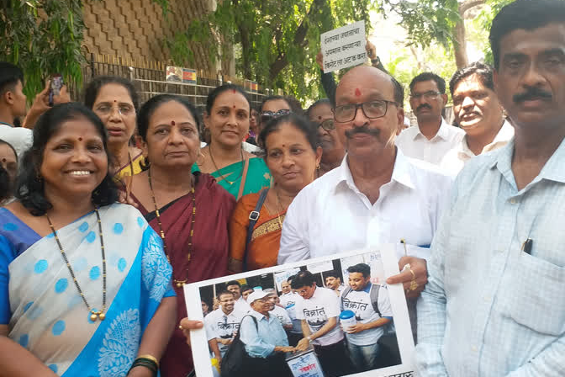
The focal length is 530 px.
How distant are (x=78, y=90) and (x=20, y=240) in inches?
181

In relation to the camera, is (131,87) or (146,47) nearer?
(131,87)

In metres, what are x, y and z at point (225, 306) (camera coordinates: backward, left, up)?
(-2.08, 0.22, -0.46)

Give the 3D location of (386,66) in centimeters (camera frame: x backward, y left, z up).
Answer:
(-2230, -434, 511)

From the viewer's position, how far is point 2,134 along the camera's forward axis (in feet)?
13.1

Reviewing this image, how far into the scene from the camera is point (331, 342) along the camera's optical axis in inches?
81.0

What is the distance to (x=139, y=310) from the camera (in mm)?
2279

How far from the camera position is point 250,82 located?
9729 mm

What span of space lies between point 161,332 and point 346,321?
2.63 ft

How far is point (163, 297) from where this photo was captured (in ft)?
7.85

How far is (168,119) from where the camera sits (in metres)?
2.90

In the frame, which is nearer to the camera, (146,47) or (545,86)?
(545,86)

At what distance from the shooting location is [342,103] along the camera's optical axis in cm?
252

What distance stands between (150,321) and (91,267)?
34 cm

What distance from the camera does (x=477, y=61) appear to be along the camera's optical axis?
454 centimetres

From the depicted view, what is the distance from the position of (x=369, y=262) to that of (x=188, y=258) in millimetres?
1054

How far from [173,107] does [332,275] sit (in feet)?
4.69

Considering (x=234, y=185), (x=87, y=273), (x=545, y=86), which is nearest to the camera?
(x=545, y=86)

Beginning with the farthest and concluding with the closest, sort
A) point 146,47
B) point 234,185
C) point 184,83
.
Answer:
point 146,47, point 184,83, point 234,185

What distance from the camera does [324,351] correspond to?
2050 mm

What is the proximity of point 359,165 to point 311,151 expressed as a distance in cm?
72

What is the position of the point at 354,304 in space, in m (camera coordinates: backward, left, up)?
(-2.07, -0.28, -0.45)

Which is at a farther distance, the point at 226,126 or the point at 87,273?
the point at 226,126
